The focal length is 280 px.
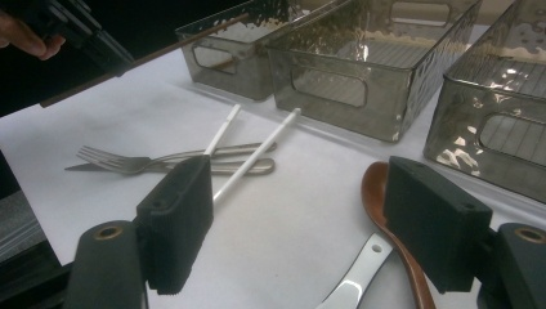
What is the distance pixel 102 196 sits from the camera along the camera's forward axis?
0.263 m

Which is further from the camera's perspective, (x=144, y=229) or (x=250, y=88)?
(x=250, y=88)

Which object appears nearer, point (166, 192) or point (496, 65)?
point (166, 192)

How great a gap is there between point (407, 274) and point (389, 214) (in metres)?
0.094

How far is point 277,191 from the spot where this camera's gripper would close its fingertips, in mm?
131

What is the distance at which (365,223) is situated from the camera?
0.206 metres

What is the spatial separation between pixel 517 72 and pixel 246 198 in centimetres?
36.4

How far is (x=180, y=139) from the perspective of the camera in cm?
32.0

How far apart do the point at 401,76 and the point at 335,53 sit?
22.6 cm

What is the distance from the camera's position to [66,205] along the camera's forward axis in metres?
0.260

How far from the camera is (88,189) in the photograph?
273mm

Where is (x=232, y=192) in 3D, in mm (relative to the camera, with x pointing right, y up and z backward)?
(-35, -33, -247)

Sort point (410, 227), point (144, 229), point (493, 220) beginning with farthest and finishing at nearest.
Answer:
point (493, 220)
point (410, 227)
point (144, 229)

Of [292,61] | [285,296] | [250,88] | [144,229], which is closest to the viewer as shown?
[144,229]

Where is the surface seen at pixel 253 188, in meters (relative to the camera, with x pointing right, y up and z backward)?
(-0.017, -0.030, -0.247)

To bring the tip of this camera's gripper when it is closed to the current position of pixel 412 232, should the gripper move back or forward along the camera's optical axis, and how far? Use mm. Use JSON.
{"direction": "back", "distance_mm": 27}

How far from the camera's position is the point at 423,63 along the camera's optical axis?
0.755 ft

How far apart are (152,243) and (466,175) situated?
24.4 centimetres

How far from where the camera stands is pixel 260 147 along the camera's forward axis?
27.8 centimetres

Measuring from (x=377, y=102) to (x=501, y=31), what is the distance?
18.9cm

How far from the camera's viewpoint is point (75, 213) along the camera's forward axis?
25.1 cm

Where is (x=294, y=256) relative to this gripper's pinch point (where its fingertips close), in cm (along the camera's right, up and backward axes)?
(0.6, -6.4, -8.1)

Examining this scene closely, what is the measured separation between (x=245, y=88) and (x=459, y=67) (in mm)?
231

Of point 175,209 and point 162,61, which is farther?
point 162,61

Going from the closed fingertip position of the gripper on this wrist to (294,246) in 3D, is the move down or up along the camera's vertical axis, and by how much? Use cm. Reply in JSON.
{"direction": "down", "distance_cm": 5.9}

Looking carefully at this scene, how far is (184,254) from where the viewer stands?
73 mm

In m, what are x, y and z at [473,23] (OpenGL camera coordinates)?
(0.258, 0.168, -0.357)
